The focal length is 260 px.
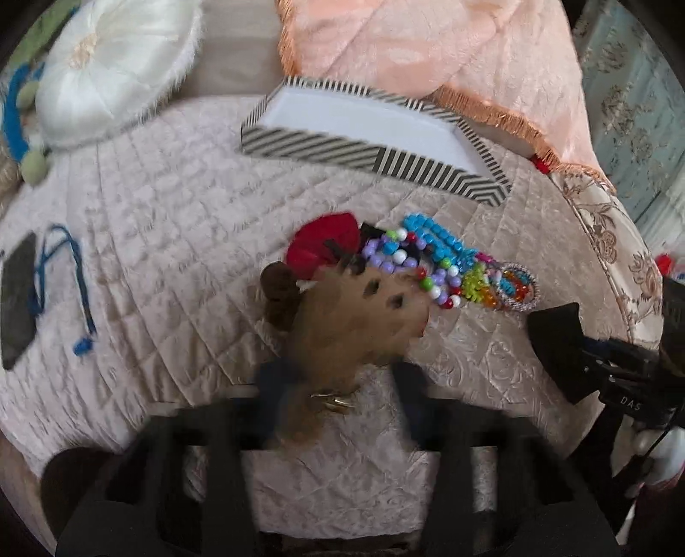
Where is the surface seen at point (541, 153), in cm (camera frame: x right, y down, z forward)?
(53.2, -33.6, 48.1)

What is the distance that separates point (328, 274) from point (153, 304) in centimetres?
14.4

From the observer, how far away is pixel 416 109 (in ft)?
1.28

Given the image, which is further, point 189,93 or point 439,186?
point 189,93

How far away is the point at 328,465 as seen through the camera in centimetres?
12.5

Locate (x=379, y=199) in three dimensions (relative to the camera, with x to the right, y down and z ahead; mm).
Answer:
(41, -81, 253)

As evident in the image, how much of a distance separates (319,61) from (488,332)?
1.576 feet

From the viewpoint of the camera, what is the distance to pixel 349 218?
0.646 ft

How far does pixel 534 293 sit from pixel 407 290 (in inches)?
7.88

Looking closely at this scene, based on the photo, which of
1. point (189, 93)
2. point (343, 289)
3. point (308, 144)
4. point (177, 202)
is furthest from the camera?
point (189, 93)

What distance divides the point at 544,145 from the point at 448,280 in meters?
0.61

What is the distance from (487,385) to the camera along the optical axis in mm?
163

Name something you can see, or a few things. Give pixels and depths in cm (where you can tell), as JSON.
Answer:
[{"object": "beaded ring", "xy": [518, 287]}, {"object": "brown leopard-print bow", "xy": [360, 317], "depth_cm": 8.4}, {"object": "red bow", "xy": [326, 244], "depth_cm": 17.5}, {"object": "black phone", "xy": [17, 296]}, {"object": "peach fringed blanket", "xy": [428, 52]}, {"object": "striped tray", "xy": [368, 154], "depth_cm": 25.3}]

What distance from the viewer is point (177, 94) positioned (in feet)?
1.22

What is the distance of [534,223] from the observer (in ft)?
1.01

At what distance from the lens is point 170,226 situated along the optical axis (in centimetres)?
19.1

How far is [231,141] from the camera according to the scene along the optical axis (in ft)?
0.90

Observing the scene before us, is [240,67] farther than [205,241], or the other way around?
[240,67]
